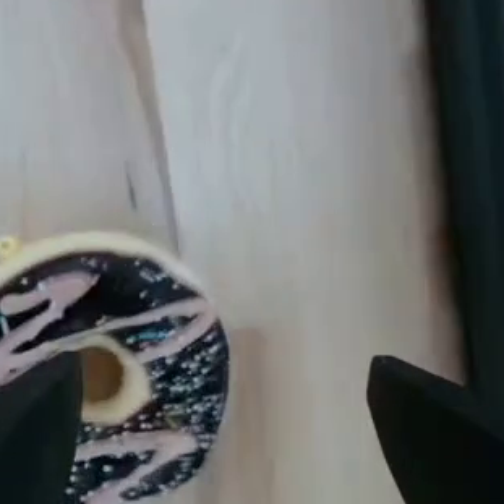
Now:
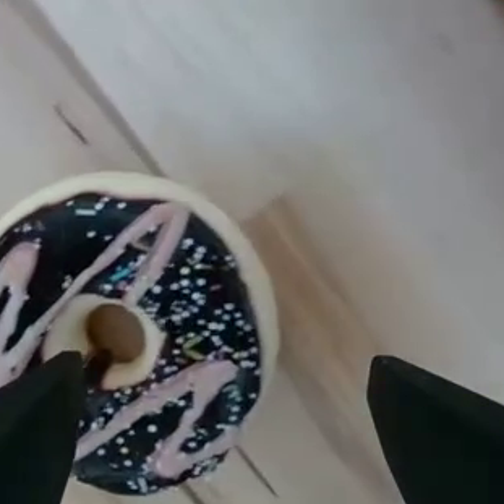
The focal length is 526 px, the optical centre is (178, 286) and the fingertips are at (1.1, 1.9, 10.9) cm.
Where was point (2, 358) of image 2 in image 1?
[8, 357]
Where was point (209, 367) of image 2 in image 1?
[178, 436]
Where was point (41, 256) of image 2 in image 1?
[91, 291]
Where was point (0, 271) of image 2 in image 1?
[50, 284]
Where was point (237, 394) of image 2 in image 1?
[186, 466]
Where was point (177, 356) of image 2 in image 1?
[157, 417]
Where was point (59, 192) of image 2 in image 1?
[125, 246]
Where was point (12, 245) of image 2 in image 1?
[71, 269]
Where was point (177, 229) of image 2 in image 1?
[205, 324]
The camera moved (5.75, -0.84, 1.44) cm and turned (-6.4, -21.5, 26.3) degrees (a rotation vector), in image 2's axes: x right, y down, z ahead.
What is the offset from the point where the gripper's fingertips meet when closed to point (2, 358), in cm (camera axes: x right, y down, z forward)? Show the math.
In image 1: (8, 357)
Lens distortion: small
With the camera's turn undone = (8, 357) rotated by (6.4, 21.5, -26.3) degrees = (239, 318)
Shift in x = 239 - 2 = 237 px
Pixels from centre = 239 - 178 = 61 px
Depth = (focal length · move right - pixels from centre · move ahead) / shift = (526 · 5.75 - 61 · 1.44) / 237 = (3024.5 - 87.84) / 237 = 2936.66 / 237 = 12.4 cm
Right of the camera = (x - centre x) · depth / focal length = (2 - 178) · 12.4 / 526 = -4.1 cm
Down from the camera = (y - centre y) · depth / focal length = (358 - 286) · 12.4 / 526 = 1.7 cm
Offset = (right, down, depth) - fingertips = (-4.1, 1.7, 12.4) - (1.1, 1.9, 10.9) = (-5.2, -0.2, 1.5) cm
Is that point where the fingertips would close? no
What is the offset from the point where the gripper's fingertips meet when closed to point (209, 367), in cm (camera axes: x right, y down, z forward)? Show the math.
In image 1: (178, 436)
Lens distortion: small
With the camera's turn undone = (178, 436) rotated by (6.4, 21.5, -26.3) degrees = (436, 323)
Shift in x = 436 - 209 = 227 px
Pixels from centre = 436 - 178 = 258 px
Depth = (focal length · move right - pixels from centre · move ahead) / shift = (526 · 5.75 - 258 · 1.44) / 227 = (3024.5 - 371.52) / 227 = 2652.98 / 227 = 11.7 cm
Right of the camera = (x - centre x) · depth / focal length = (209 - 178) · 11.7 / 526 = 0.7 cm
Down from the camera = (y - centre y) · depth / focal length = (367 - 286) · 11.7 / 526 = 1.8 cm
Offset = (right, down, depth) - fingertips = (0.7, 1.8, 11.7) - (1.1, 1.9, 10.9) = (-0.4, -0.1, 0.8) cm
Is that point where the fingertips would close? maybe
